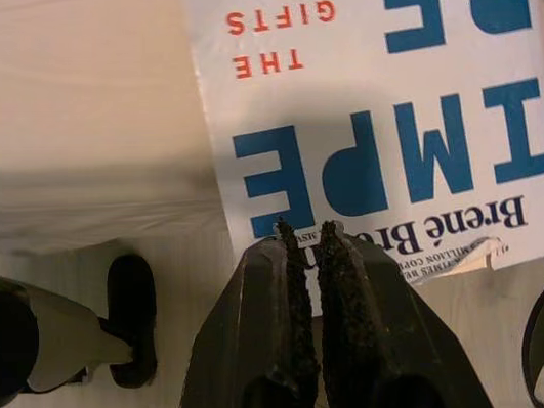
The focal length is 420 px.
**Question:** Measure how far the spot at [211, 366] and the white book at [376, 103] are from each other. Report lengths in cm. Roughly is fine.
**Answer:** 13 centimeters

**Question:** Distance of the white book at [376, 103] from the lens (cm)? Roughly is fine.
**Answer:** 16 centimeters

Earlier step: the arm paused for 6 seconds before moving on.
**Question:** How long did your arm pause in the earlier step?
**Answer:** The arm paused for 6 seconds.

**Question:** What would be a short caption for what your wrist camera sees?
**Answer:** Gripper over an upside-down book cover

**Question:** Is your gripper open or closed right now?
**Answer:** Closed, or very nearly

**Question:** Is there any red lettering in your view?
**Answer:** Yes, there is

